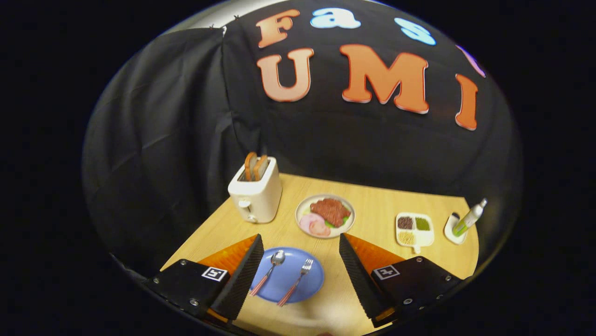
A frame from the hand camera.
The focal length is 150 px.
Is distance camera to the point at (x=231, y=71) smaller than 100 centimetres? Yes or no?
yes
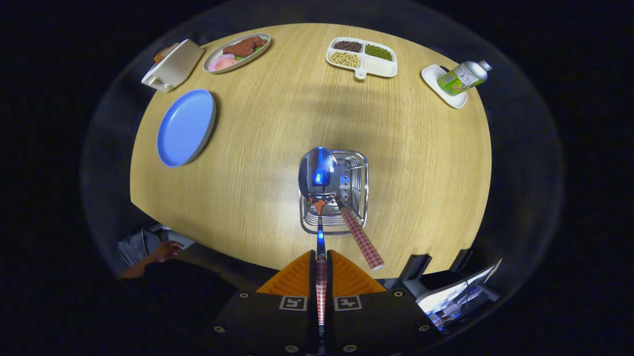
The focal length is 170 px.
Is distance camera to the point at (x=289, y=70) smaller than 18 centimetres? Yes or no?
no
